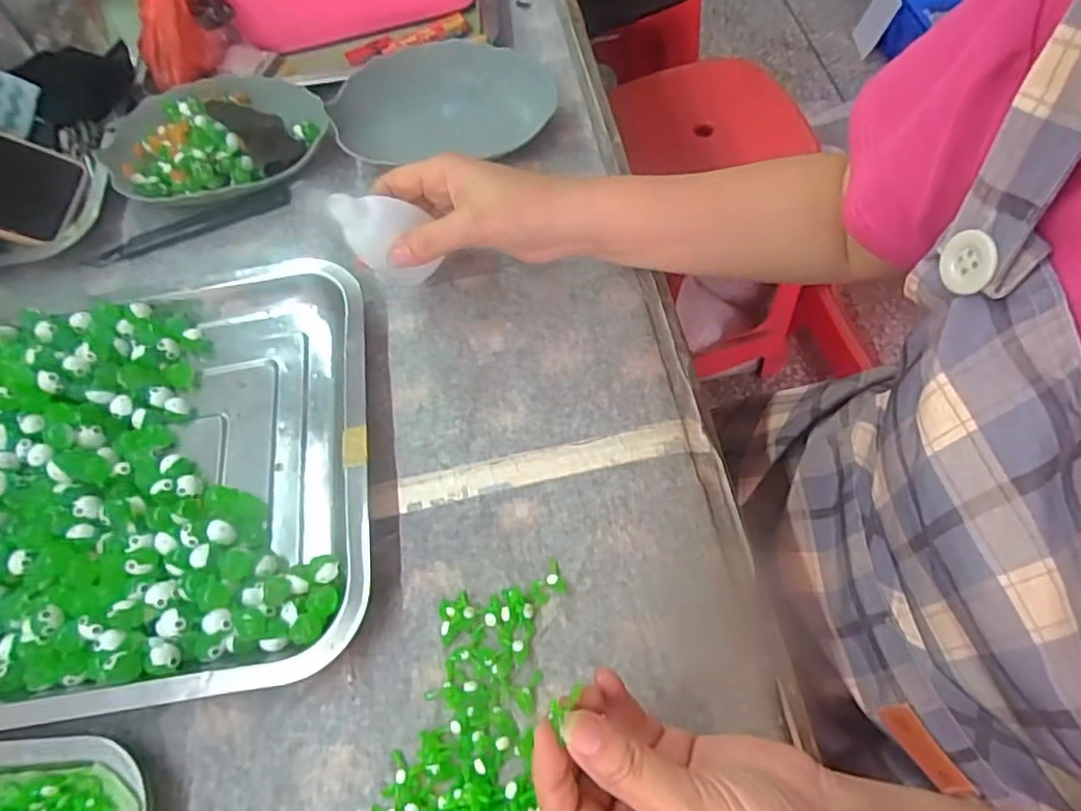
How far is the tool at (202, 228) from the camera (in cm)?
47.2
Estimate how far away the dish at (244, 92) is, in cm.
48.6
